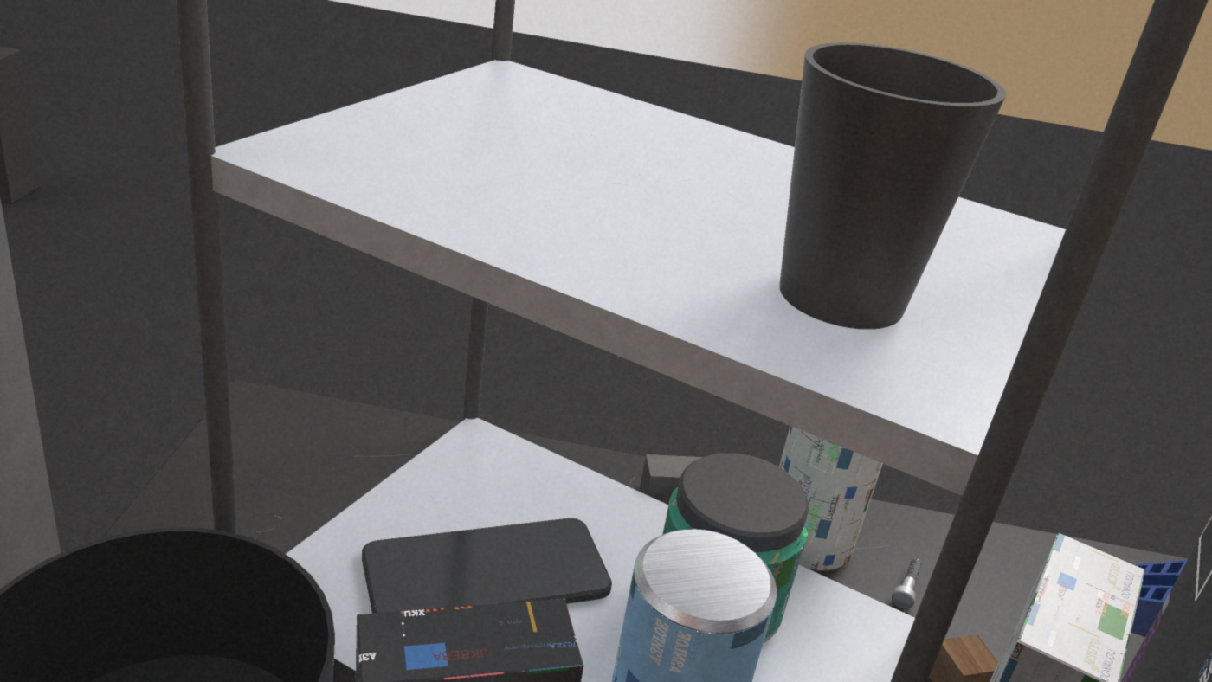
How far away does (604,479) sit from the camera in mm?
772

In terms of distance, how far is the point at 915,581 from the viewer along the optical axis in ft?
2.407

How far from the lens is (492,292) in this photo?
0.433 meters

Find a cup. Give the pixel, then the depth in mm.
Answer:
(876, 176), 382 mm

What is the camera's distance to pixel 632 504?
2.467 ft

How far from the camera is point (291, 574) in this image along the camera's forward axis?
1.815 ft

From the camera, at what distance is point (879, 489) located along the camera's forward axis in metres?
2.205

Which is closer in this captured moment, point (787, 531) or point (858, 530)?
point (787, 531)

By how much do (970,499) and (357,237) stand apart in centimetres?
27.1

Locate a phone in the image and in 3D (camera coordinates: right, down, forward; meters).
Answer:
(486, 567), at (-0.076, 0.143, 0.665)

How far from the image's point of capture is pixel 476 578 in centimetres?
65.6

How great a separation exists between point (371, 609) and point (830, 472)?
0.304 meters

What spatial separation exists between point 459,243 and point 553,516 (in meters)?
0.332

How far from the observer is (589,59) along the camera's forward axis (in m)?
4.692

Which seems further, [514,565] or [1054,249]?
[514,565]

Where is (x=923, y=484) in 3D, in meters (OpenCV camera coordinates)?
(0.675, 0.305, 2.242)

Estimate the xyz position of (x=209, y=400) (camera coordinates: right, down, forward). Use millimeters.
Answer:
(-207, 31, 550)

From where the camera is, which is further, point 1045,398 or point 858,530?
point 1045,398

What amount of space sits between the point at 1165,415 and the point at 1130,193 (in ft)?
5.781
